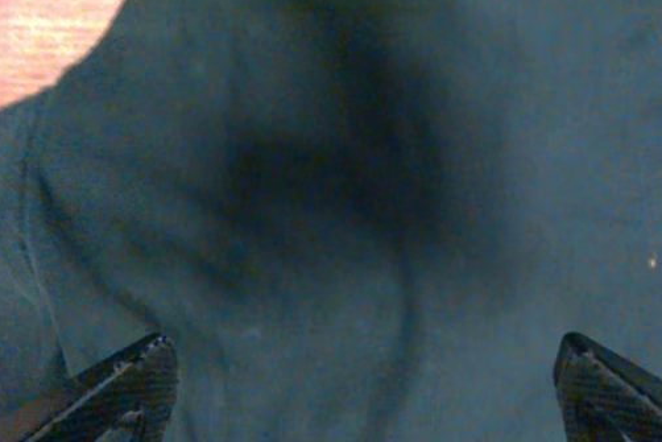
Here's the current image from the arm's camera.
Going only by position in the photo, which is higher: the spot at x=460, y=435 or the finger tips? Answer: The finger tips are higher in the photo.
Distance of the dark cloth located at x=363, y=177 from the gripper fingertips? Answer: It measures 128 mm.
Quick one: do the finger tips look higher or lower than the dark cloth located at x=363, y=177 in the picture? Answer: In the picture, the finger tips appear lower than the dark cloth located at x=363, y=177.
